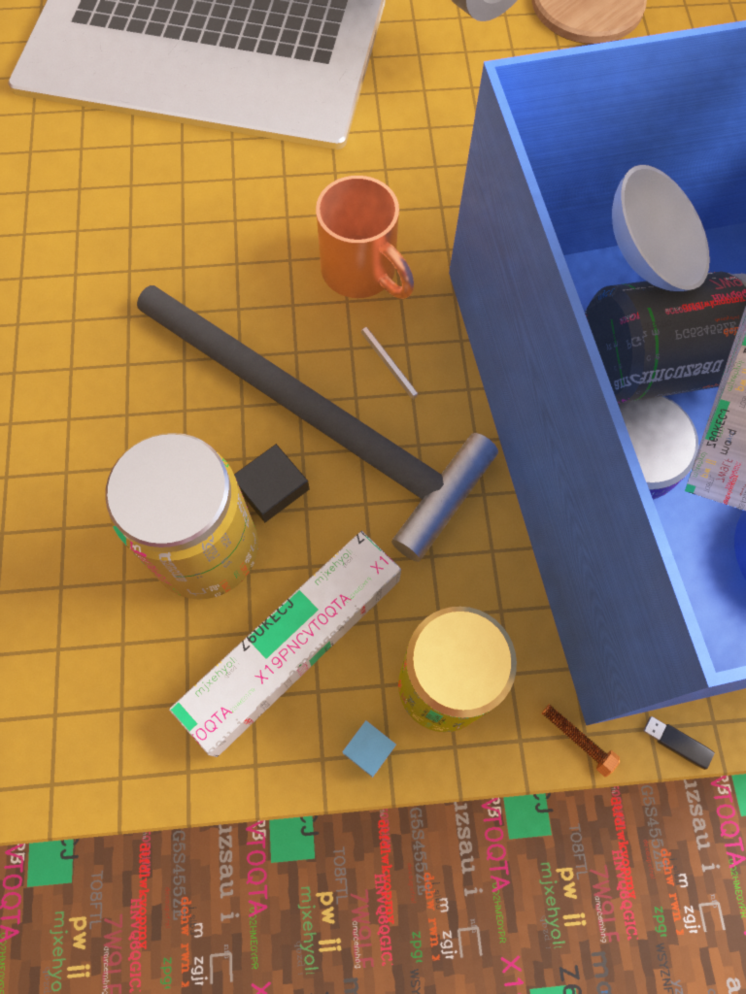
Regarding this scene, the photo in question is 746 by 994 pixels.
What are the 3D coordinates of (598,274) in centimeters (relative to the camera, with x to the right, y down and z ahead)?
(20.1, -19.8, 71.5)

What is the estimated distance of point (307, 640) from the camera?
1.853 feet

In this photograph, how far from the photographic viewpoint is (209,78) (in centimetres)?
77.8

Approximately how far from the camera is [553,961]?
3.990 ft

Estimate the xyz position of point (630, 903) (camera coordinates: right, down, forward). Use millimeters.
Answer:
(400, 630, 1245)

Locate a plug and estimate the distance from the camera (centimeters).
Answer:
(679, 743), 57.1 centimeters

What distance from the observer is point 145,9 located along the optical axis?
0.81 meters

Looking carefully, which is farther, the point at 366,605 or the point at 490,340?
the point at 490,340

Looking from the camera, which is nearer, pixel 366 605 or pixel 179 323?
pixel 366 605

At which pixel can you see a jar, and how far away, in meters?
[666,335], 0.565 meters

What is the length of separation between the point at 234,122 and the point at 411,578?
468 millimetres

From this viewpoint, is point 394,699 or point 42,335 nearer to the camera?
point 394,699

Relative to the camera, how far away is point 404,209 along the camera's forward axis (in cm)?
74.1

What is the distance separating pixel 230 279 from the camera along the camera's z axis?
2.337 ft

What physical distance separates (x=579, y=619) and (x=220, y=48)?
64.9 centimetres

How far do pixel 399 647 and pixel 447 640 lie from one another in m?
0.12

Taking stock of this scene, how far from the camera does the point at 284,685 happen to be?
56.6 centimetres

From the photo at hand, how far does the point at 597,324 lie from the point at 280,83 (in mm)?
411

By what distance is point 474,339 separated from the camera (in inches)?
26.59
